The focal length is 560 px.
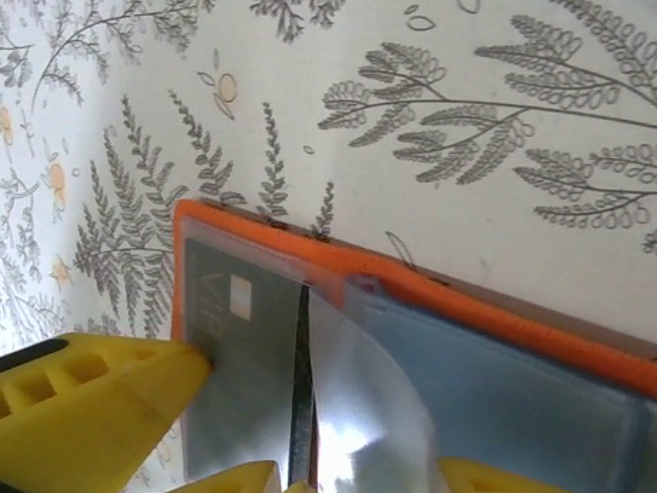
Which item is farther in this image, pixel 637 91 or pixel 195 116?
pixel 195 116

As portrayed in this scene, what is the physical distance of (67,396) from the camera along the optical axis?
0.144 meters

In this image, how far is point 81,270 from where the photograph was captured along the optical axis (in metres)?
0.240

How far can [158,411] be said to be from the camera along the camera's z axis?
0.162 metres

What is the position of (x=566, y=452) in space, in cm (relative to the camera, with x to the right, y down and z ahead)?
(4.0, 3.5, 9.0)

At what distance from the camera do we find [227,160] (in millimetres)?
156

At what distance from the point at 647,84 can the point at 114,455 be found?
157mm

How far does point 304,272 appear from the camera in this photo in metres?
0.134

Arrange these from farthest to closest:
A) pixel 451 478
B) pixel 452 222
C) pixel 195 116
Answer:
pixel 195 116 > pixel 452 222 > pixel 451 478

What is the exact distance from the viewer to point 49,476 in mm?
147

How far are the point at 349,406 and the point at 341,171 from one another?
5.4 centimetres

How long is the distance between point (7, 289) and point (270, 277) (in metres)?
0.244

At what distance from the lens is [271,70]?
0.449 ft

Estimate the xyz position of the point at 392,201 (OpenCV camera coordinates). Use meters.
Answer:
(0.014, -0.009, 0.118)

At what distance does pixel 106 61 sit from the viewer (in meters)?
0.193

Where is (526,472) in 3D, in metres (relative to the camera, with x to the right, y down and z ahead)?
(0.035, 0.040, 0.096)

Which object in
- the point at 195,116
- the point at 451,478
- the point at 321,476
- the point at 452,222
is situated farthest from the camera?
the point at 195,116

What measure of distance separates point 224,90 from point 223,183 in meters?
0.025

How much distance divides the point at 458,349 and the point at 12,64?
9.54 inches

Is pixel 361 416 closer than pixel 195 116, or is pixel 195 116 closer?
pixel 361 416

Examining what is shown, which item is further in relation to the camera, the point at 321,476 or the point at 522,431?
the point at 321,476

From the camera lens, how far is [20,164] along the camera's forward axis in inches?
10.52

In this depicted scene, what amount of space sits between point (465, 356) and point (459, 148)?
39mm
